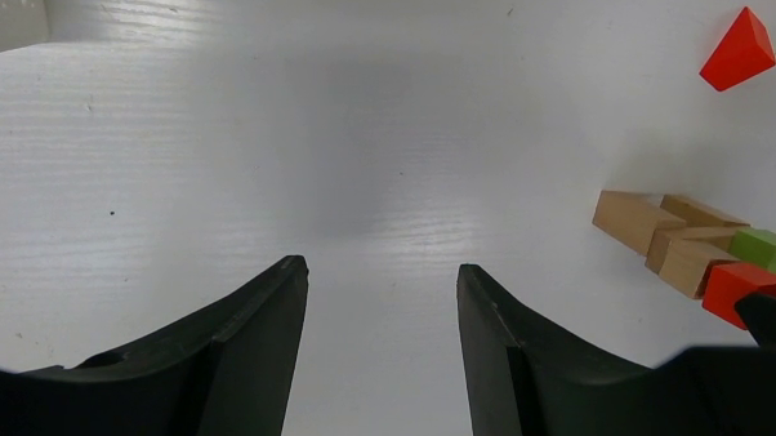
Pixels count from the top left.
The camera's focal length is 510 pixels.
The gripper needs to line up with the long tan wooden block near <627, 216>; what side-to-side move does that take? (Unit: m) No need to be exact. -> right 0.15
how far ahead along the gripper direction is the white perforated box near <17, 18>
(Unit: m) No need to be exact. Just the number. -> 0.09
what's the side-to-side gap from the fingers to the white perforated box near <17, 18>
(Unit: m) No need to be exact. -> left 0.13
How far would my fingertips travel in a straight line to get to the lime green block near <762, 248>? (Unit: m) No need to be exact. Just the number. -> 0.25
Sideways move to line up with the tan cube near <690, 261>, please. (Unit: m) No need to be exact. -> right 0.16
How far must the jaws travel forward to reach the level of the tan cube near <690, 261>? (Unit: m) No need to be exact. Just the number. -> 0.07
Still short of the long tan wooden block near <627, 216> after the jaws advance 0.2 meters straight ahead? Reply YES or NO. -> NO.
